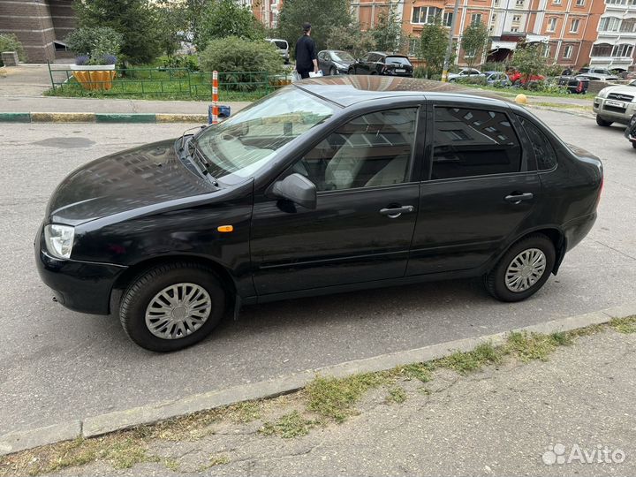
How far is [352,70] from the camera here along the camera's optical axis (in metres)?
24.8

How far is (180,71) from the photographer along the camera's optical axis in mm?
14781

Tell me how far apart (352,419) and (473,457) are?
681 millimetres

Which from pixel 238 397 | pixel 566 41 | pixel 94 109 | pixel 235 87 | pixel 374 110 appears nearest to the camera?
pixel 238 397

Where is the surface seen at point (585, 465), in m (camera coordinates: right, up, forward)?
(1.44, -1.22, 2.58)

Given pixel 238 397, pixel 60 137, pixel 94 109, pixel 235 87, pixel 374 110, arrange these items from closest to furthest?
pixel 238 397, pixel 374 110, pixel 60 137, pixel 94 109, pixel 235 87

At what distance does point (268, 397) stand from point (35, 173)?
18.5ft

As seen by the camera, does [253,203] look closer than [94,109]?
Yes

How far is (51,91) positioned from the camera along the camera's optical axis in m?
12.7

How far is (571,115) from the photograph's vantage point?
53.4 feet

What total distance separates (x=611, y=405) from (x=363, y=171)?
220 cm

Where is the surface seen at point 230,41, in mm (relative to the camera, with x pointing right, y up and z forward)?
(-2584, 5779, 14078)

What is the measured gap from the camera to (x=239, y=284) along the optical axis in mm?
3273

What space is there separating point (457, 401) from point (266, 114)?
2.62m

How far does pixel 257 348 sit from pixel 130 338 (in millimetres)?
865

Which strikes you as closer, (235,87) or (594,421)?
(594,421)

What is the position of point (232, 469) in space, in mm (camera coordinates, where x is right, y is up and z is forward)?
(-430, -1165, 2414)

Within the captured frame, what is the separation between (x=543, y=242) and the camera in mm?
4059

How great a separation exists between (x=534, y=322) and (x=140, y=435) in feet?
10.2

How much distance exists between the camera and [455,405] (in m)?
2.95

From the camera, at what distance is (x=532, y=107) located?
17828mm

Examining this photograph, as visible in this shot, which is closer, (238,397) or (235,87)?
(238,397)

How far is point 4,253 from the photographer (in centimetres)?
450
